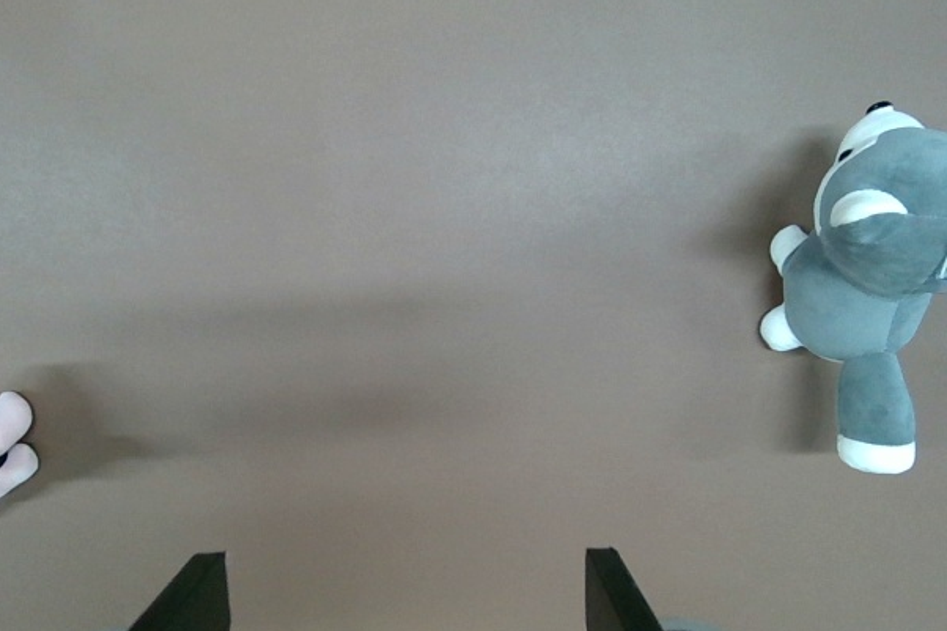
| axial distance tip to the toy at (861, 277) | 27.4 cm. |
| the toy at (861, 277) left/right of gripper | Right. |
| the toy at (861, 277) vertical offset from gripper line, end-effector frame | Up: 7.2 cm. |
